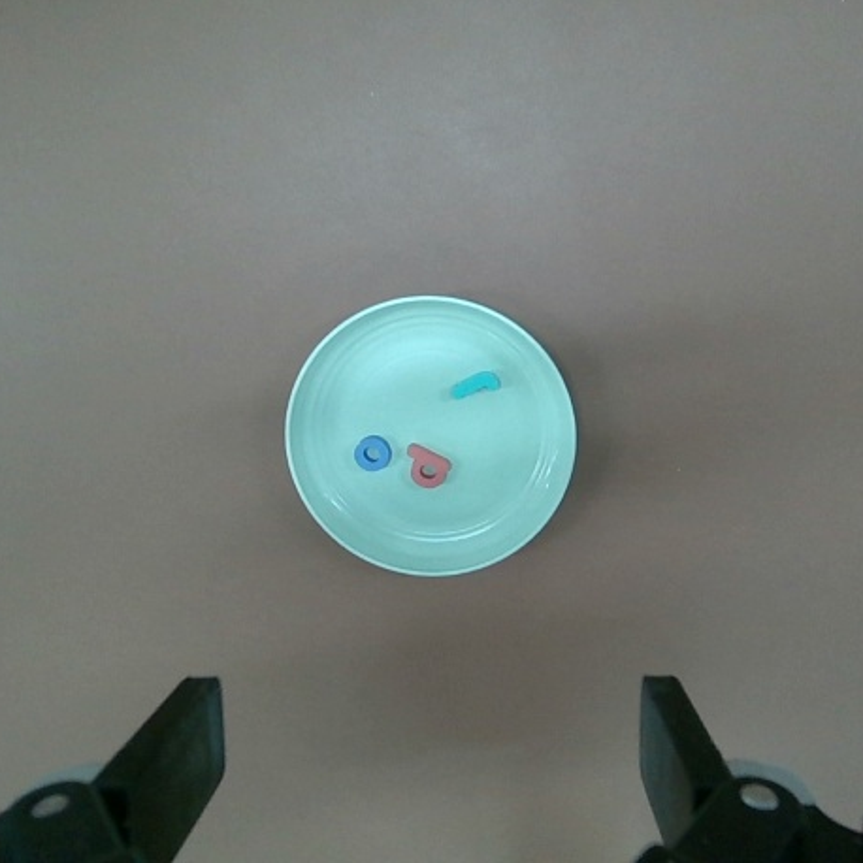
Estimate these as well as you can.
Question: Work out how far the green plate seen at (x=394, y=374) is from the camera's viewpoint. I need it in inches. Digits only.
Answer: 20.0

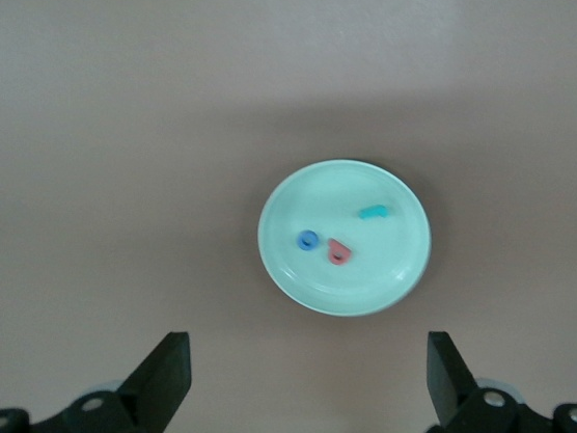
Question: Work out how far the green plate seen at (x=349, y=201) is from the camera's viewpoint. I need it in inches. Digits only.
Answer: 18.7

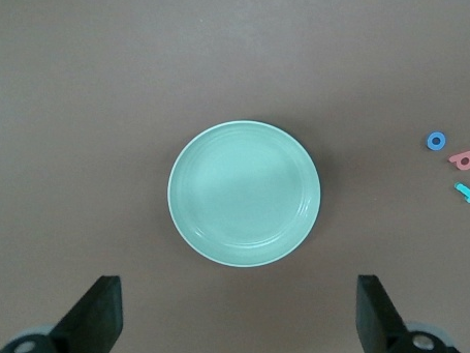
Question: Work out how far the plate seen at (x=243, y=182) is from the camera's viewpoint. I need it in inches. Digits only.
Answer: 21.2

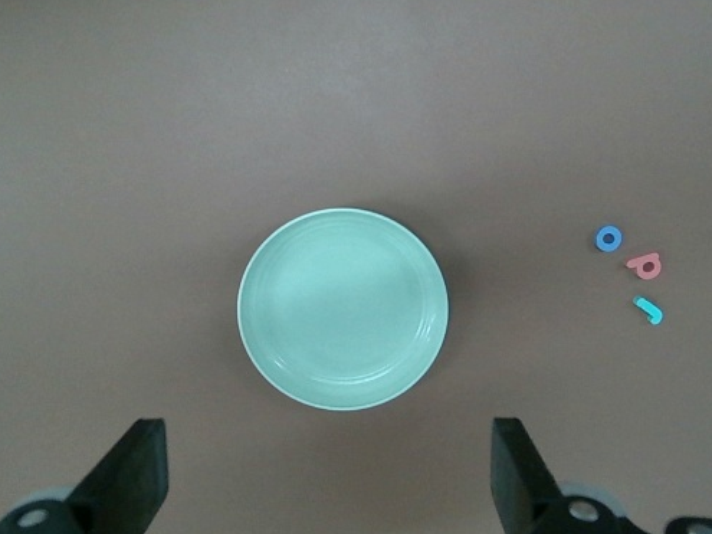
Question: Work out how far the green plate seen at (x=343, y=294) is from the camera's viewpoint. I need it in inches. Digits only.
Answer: 21.4

